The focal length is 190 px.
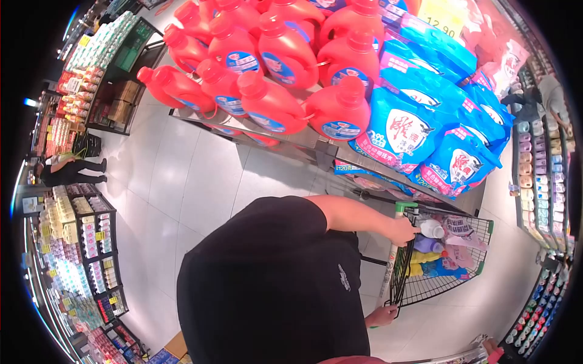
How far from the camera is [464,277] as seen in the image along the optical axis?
673 mm

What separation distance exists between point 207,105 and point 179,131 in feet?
4.291

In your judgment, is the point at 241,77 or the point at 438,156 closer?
the point at 241,77

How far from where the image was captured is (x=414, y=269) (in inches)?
33.98

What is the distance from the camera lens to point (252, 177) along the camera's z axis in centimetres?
156.3

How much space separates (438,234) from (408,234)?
37.0 centimetres

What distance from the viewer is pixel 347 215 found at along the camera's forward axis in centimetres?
38.7

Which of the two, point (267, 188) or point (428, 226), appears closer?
point (428, 226)

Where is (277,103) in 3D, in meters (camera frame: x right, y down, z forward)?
(-0.051, -0.230, 0.439)

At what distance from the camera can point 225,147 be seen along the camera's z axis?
4.999 feet

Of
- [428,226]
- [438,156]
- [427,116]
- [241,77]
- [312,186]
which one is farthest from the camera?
[312,186]

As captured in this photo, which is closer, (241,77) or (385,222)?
(241,77)

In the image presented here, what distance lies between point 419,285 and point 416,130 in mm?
845

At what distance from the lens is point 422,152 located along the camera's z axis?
0.480 metres

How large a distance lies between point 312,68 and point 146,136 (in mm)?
2045

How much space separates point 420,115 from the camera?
0.407 meters

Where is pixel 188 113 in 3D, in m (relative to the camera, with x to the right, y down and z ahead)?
(-0.507, -0.372, 0.706)

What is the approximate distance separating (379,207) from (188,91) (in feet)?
4.907

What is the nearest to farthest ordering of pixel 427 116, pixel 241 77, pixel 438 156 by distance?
pixel 241 77
pixel 427 116
pixel 438 156

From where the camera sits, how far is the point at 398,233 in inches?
19.16

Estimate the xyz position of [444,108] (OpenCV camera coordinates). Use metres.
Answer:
(0.444, -0.254, 0.388)

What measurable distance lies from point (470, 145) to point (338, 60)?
45.6 cm

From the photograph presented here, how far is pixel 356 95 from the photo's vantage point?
0.342 metres
